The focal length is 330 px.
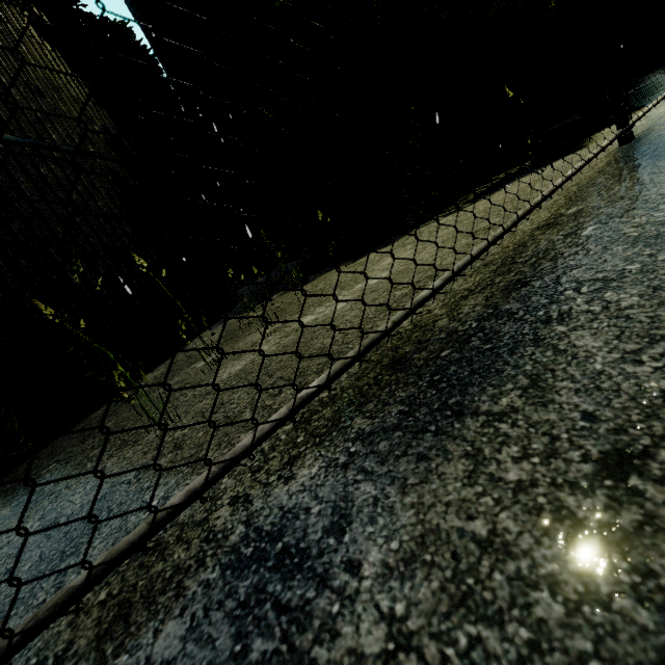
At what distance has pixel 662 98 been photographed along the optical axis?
2.91 meters

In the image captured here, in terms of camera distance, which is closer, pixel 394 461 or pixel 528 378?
pixel 394 461

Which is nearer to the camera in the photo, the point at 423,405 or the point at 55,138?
the point at 423,405

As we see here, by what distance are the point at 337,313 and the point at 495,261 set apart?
3.16 ft

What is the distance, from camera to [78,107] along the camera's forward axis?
495 centimetres

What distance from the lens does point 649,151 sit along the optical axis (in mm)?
1957

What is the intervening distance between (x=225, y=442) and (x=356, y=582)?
0.81 meters

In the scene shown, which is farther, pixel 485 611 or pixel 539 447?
pixel 539 447

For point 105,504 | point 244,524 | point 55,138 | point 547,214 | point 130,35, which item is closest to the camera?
point 244,524

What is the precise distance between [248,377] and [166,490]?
0.77 meters

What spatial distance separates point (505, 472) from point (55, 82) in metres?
6.98

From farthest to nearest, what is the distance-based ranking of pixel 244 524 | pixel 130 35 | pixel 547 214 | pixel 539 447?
1. pixel 130 35
2. pixel 547 214
3. pixel 244 524
4. pixel 539 447

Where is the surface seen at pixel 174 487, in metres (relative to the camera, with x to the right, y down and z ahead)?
(-0.53, 0.52, 1.10)

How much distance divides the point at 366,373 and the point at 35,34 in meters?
7.23

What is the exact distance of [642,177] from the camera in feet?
5.26

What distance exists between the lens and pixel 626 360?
694 mm

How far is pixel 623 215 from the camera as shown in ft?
4.30

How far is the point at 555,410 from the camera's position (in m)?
0.66

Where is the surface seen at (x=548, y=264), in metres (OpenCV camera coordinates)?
(0.80, -0.25, 1.24)

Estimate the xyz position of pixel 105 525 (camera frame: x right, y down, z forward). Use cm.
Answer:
(-75, 64, 111)

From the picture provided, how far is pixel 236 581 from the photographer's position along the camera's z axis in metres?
0.64

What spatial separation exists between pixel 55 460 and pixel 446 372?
9.00ft

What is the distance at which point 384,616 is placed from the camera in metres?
0.48
